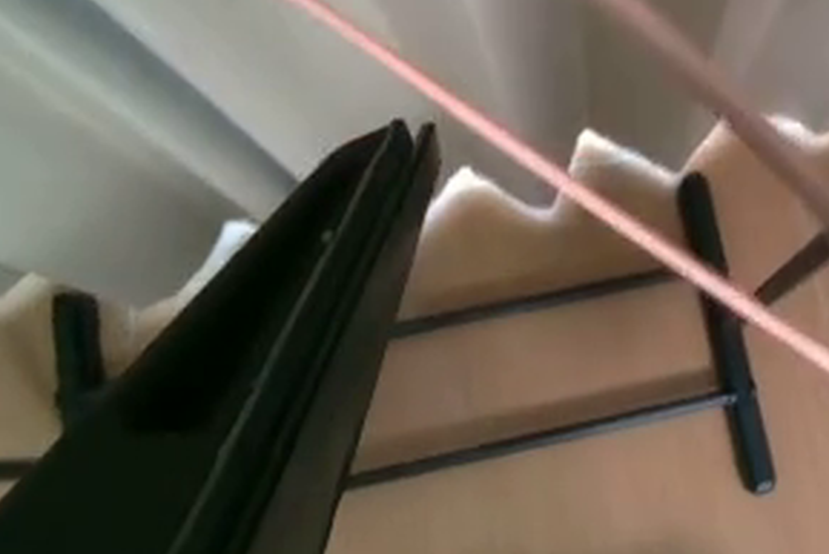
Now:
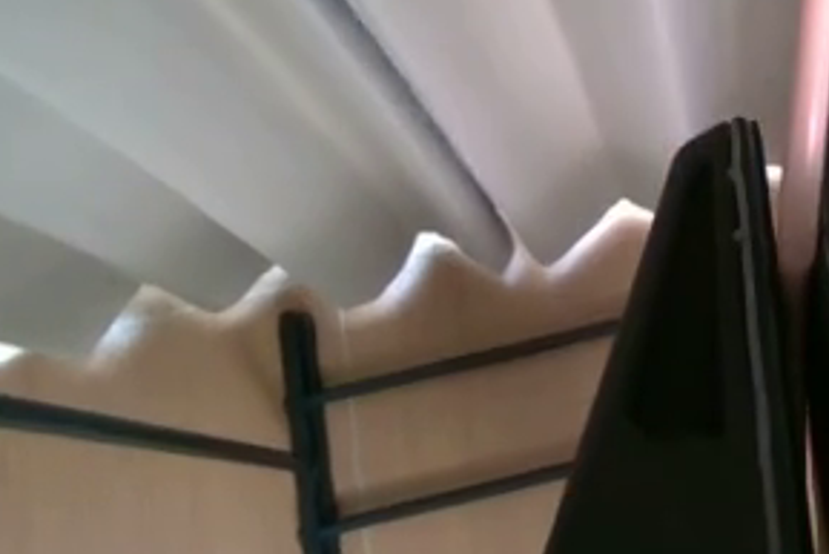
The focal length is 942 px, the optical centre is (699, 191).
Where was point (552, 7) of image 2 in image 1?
[347, 8]
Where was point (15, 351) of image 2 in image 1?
out of view
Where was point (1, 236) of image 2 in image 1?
out of view
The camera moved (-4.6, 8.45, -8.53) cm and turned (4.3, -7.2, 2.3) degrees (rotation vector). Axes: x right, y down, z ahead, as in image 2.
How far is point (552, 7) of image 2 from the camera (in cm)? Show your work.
Match in image 1: (347, 8)
Lens distortion: small
Corrected for the turn = (347, 8) rotated by (-4.3, 7.2, -2.3) degrees = (474, 97)
Shift in y = 97 − 7 = 90 px
Pixels from centre = 97 − 191 = -94 px
Depth = (focal length × move down − pixels from centre × move ahead) ÷ shift = (942 × 8.45 − (-94) × (-8.53)) ÷ 90 = (7959.9 − 801.82) ÷ 90 = 7158.08 ÷ 90 = 79.5 cm
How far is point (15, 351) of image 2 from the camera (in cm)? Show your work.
Match in image 1: out of view, so can't triangulate
Estimated depth ≈ 125.9 cm
